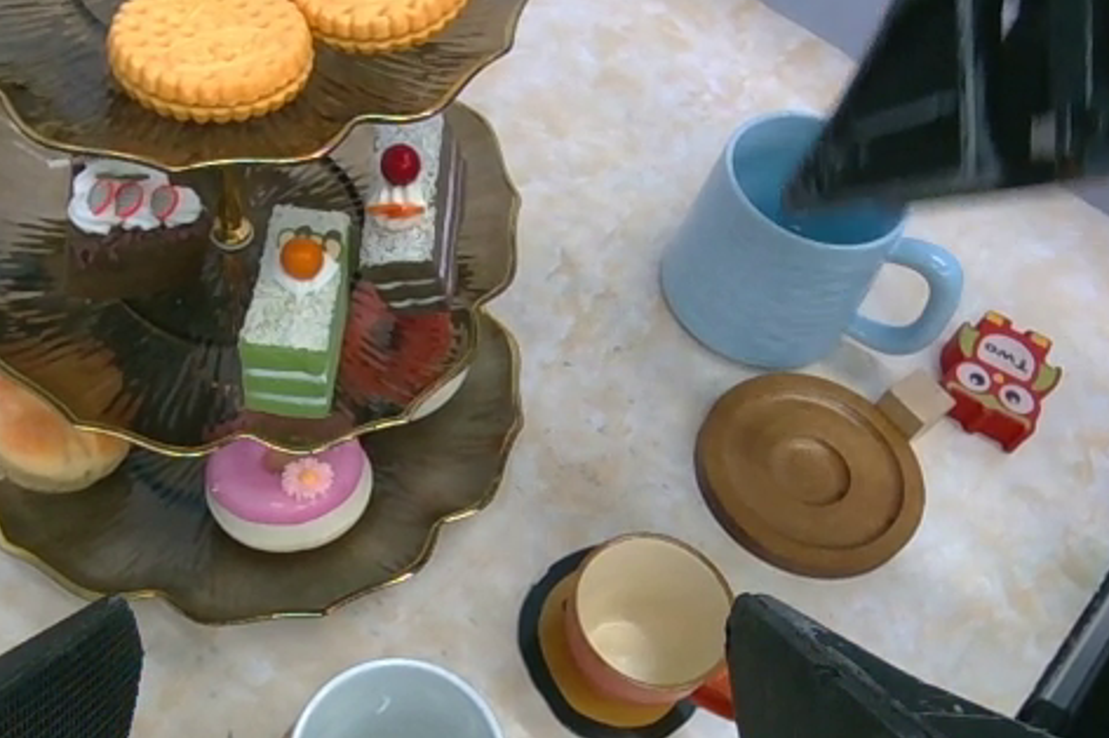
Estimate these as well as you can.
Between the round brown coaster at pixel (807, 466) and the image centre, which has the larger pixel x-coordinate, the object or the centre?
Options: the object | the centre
the object
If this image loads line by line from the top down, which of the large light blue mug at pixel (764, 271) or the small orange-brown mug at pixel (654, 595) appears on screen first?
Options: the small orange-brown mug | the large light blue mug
the large light blue mug
